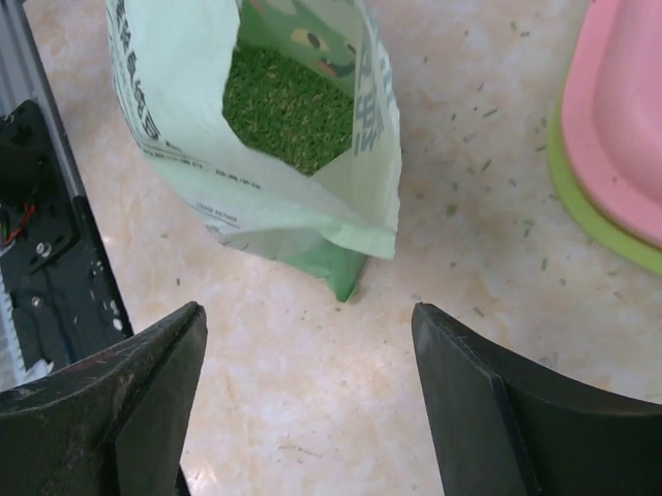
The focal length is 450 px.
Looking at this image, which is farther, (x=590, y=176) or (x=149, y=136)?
(x=590, y=176)

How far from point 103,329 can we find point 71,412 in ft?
1.19

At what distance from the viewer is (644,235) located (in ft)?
0.60

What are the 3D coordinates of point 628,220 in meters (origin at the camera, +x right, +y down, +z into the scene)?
(0.123, -0.011, 0.186)

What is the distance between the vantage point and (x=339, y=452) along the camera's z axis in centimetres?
29.7

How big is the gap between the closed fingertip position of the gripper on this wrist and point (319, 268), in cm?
16.5

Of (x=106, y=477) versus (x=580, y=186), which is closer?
(x=106, y=477)

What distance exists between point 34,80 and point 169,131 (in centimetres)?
48.3

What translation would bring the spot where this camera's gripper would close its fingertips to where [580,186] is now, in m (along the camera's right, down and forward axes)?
(0.117, -0.049, 0.050)

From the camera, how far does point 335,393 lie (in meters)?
0.31

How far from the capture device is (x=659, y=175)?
0.577 feet

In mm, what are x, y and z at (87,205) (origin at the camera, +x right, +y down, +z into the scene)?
(-243, -43, 440)

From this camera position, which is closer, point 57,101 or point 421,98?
point 421,98

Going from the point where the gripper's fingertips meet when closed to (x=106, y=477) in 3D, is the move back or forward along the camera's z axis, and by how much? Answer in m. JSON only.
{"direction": "back", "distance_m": 0.072}

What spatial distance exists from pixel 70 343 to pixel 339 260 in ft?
0.89

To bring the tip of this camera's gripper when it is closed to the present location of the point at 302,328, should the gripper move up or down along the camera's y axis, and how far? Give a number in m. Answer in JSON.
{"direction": "down", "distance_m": 0.037}

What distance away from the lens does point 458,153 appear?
1.025 feet

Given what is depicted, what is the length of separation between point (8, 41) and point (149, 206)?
0.35 m

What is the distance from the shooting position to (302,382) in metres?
0.32

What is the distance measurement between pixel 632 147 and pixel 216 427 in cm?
31.2

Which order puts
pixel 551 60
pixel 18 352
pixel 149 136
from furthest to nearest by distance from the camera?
pixel 18 352 → pixel 551 60 → pixel 149 136

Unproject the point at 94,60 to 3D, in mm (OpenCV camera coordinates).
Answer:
(-257, -204, 479)

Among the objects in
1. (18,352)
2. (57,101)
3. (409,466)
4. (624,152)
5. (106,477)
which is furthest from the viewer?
(57,101)

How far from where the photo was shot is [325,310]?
32.3 cm

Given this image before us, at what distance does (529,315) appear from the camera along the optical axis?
0.28m

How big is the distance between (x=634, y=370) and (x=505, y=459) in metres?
0.22

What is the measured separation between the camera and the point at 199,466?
0.33m
